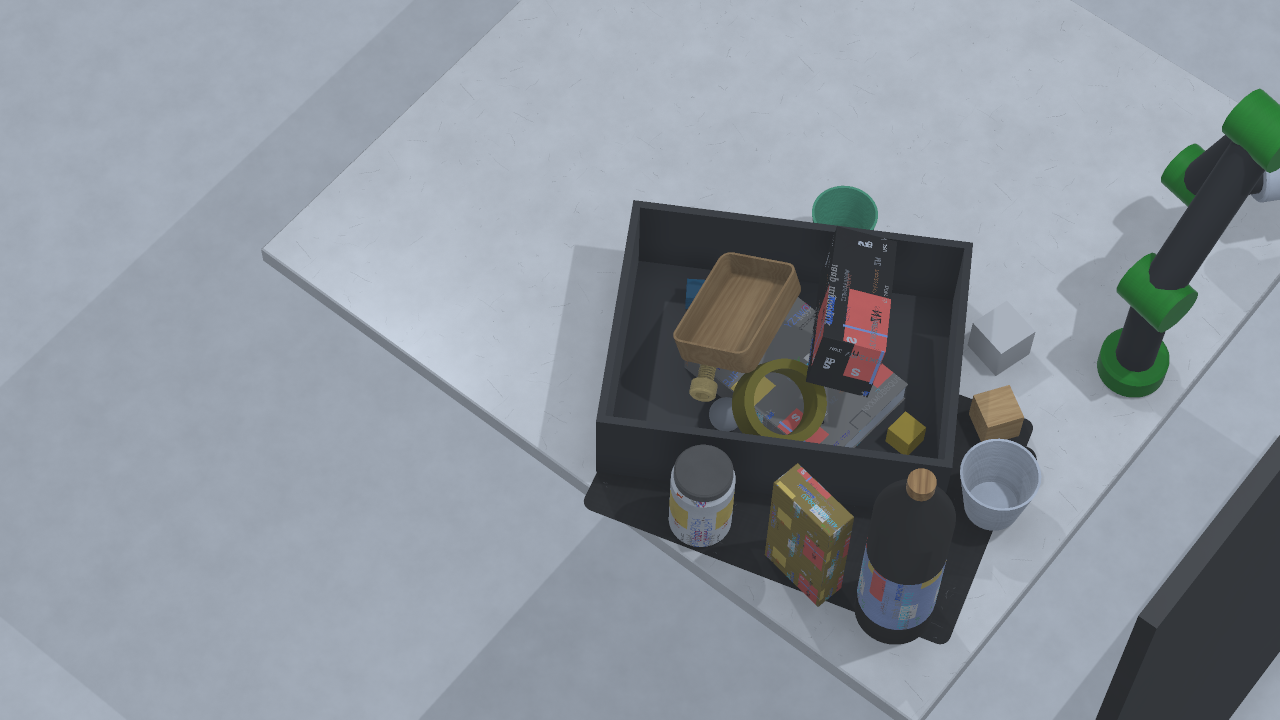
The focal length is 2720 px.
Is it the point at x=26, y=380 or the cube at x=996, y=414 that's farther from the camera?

point at x=26, y=380

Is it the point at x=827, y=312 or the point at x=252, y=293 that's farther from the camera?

point at x=252, y=293

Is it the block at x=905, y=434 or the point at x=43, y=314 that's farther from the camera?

point at x=43, y=314

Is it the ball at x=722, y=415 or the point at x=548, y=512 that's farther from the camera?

point at x=548, y=512

